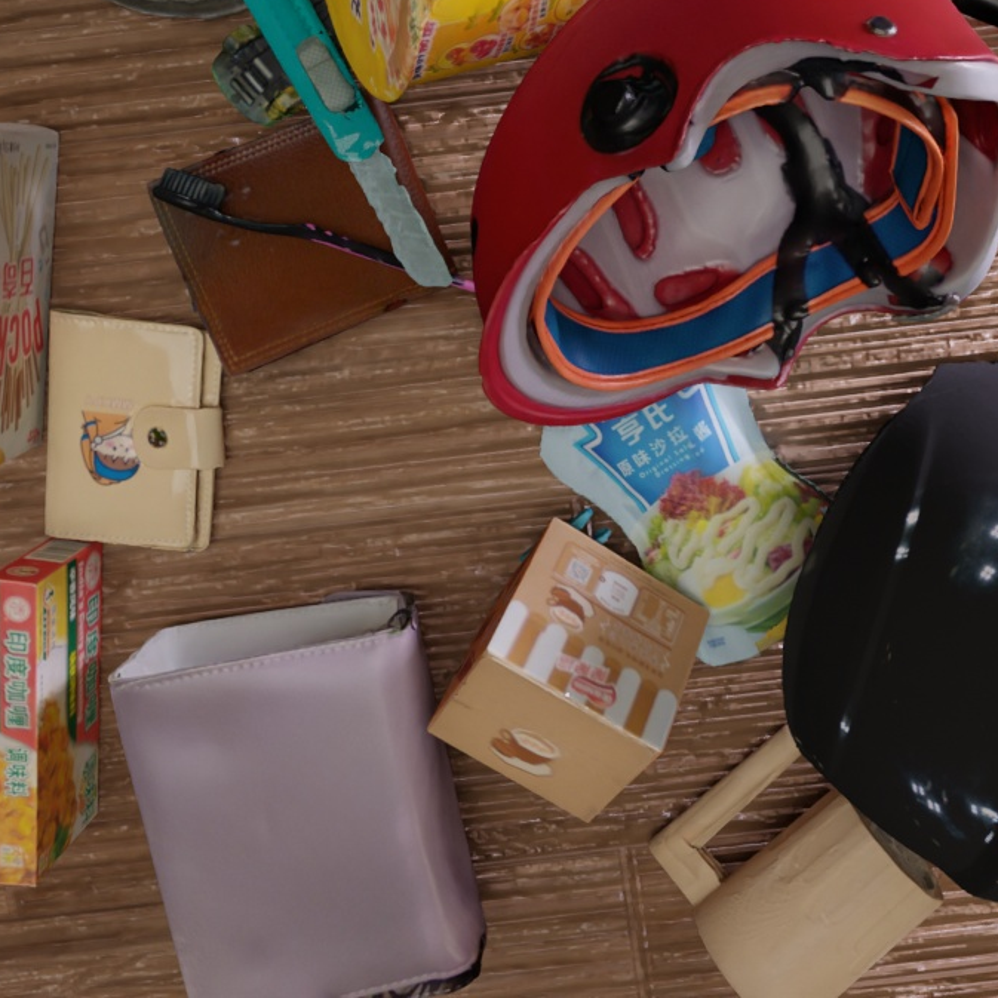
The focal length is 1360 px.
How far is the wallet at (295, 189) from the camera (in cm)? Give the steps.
Endpoints: (185, 283), (422, 181)
Physical size ≈ 12.3 cm
Size in the image = sqrt((422 - 185)^2 + (283 - 181)^2) = 258 px
Depth = focal length * physical size / size in the image = 1360 * 12.3 / 258 = 64.8 cm
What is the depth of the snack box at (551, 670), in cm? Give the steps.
Endpoints: (635, 564), (510, 781)
Physical size ≈ 12.0 cm
Size in the image = sqrt((635 - 510)^2 + (781 - 564)^2) = 250 px
Depth = focal length * physical size / size in the image = 1360 * 12.0 / 250 = 65.3 cm
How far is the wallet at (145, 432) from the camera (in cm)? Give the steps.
Endpoints: (130, 318), (130, 546)
Physical size ≈ 11.3 cm
Size in the image = 546 - 318 = 228 px
Depth = focal length * physical size / size in the image = 1360 * 11.3 / 228 = 67.4 cm
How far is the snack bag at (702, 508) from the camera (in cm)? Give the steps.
Endpoints: (574, 426), (757, 656)
Physical size ≈ 14.7 cm
Size in the image = sqrt((757 - 574)^2 + (656 - 426)^2) = 294 px
Depth = focal length * physical size / size in the image = 1360 * 14.7 / 294 = 68.0 cm
